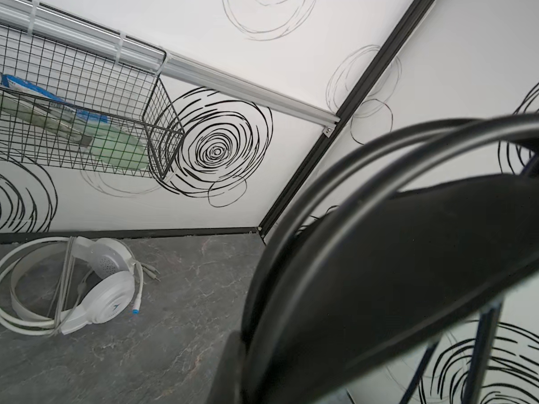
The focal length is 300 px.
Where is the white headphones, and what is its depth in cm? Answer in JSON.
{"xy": [111, 260], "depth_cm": 57.7}
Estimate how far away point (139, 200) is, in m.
0.730
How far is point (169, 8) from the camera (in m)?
0.489
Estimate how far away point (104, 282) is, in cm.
51.5
